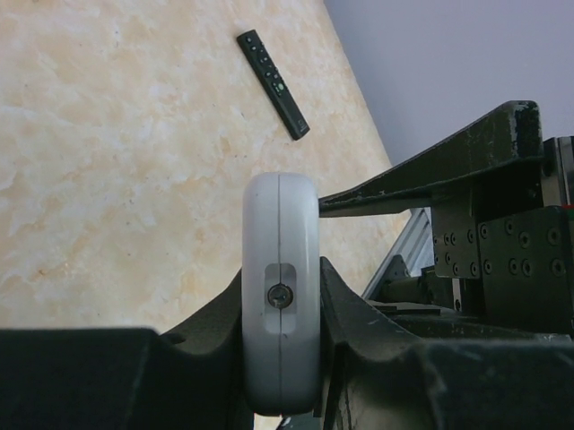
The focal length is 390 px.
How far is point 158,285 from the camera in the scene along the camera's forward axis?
0.327 m

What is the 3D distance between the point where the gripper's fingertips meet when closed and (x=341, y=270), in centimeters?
41.4

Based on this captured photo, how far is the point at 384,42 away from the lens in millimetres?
754

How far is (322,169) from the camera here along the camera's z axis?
57.7 cm

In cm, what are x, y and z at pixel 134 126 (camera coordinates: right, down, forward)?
(-13.6, -7.9, 34.7)

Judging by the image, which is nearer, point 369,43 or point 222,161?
point 222,161

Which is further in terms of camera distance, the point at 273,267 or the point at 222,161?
the point at 222,161

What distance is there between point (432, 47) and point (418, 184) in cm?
66.5

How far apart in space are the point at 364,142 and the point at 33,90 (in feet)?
1.778

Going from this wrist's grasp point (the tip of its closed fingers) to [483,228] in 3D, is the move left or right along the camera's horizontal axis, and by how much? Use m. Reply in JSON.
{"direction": "right", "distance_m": 0.082}

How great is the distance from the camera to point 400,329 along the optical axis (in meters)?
0.088

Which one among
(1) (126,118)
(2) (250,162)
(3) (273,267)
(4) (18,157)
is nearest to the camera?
(3) (273,267)

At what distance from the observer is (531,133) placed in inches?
4.92

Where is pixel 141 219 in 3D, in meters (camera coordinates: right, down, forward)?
(-0.124, 0.004, 0.330)

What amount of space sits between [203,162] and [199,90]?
3.33 inches

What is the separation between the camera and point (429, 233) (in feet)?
2.790

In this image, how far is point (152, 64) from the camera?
379 mm

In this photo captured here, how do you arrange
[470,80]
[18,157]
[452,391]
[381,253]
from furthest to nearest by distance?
1. [470,80]
2. [381,253]
3. [18,157]
4. [452,391]

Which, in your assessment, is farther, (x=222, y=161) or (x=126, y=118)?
(x=222, y=161)

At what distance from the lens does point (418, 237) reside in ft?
2.614

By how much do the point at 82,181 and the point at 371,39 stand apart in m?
0.652

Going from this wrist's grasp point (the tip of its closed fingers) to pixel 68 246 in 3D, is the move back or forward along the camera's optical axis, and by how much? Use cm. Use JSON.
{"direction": "forward", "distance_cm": 13.1}

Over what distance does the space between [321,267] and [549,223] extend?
3.01 inches

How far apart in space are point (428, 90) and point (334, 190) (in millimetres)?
330

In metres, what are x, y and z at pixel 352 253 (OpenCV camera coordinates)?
(0.100, 0.058, 0.587)

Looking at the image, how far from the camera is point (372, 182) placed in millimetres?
178

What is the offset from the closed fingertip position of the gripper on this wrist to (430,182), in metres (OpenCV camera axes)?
(0.057, -0.033, 0.009)
